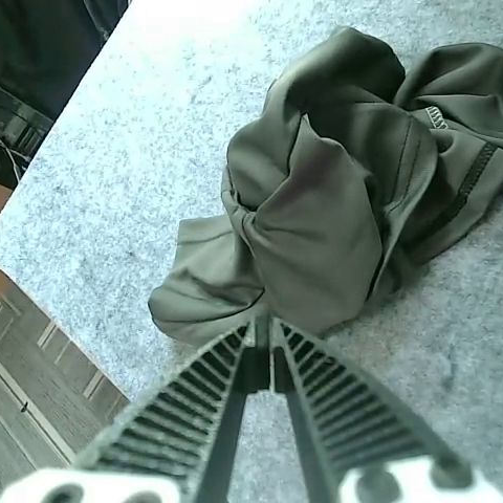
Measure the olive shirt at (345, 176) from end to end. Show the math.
Real size ≈ 25.3 cm
Endpoints: (166, 333), (494, 47)
Size in the image = √((494 − 166)² + (333 − 47)²) = 435 px
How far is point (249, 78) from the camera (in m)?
0.354
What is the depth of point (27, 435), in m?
1.222
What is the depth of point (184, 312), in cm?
28.6
